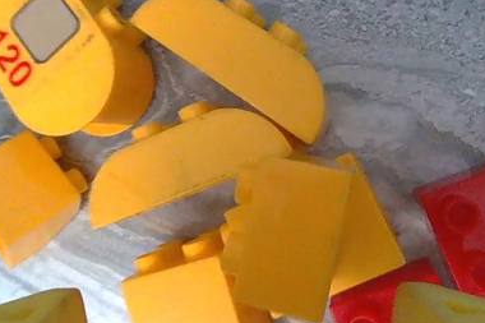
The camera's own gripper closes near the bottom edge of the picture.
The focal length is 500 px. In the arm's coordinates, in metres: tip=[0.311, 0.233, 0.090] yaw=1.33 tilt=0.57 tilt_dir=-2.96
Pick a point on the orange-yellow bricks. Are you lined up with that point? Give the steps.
Orange-yellow bricks: pixel (285, 224)
Going straight down, the gripper lands at: (252, 297)
Error right in the picture ≈ 0.008 m
Error up in the picture ≈ 0.015 m
Picture right, in the arm's axes = (cos(yaw), sin(yaw)) = (cos(1.33), sin(1.33)) = (0.238, 0.971)
Picture up, in the arm's axes = (-sin(yaw), cos(yaw)) = (-0.971, 0.238)
Move = error right · picture right + error up · picture up = 0.008 · (0.238, 0.971) + 0.015 · (-0.971, 0.238) = (-0.013, 0.011) m
New position = tip + move = (0.311, 0.233) + (-0.013, 0.011) = (0.298, 0.244) m
Length of the move = √((-0.013)² + 0.011²) = 0.017 m
Lined up (within 0.02 m)? 0.017 < 0.02, so yes
